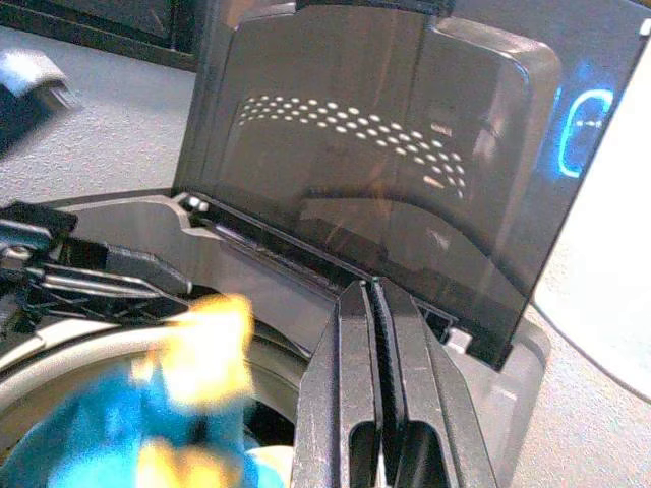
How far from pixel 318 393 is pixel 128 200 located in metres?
0.477

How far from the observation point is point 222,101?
49.2 centimetres

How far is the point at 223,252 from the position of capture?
0.480 metres

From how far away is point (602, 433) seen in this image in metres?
0.461

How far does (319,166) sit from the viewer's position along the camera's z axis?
43.7 cm

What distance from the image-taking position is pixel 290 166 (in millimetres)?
460

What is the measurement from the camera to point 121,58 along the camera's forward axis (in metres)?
0.568

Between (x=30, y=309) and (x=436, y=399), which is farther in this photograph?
(x=30, y=309)

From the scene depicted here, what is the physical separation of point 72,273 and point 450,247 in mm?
279

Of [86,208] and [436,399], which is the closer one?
[436,399]

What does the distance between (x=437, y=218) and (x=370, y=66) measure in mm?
155

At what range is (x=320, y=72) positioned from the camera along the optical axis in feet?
1.368

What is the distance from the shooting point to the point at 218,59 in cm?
48.5

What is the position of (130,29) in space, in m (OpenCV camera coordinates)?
(-0.272, -0.292, 0.572)

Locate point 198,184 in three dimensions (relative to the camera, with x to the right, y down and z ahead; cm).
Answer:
(-16.3, -7.0, 52.9)

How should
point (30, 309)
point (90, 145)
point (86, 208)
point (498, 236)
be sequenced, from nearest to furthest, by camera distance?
point (30, 309) → point (498, 236) → point (86, 208) → point (90, 145)

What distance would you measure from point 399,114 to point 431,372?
1.091 ft

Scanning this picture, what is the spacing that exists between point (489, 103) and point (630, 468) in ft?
1.421

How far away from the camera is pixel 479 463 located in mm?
63

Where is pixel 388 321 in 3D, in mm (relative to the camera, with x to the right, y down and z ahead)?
(13, 17, 84)

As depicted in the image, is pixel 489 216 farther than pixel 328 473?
Yes

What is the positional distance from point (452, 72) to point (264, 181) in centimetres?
23.8

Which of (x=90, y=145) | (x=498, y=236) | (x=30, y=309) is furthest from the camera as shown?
(x=90, y=145)
